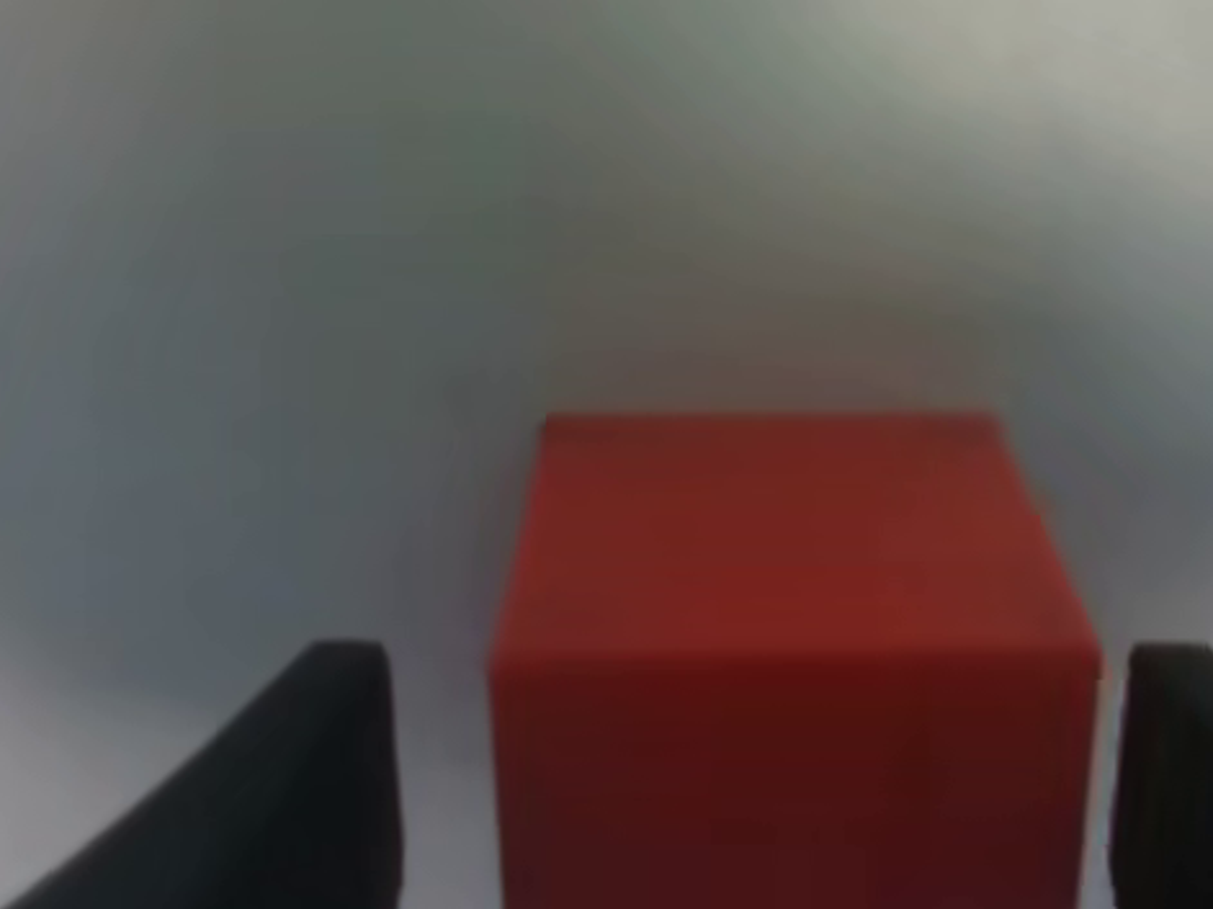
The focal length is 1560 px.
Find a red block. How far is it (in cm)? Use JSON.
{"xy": [797, 660], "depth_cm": 10.2}
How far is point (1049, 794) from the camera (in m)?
0.106
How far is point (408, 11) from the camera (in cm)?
12.2
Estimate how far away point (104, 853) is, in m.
0.089
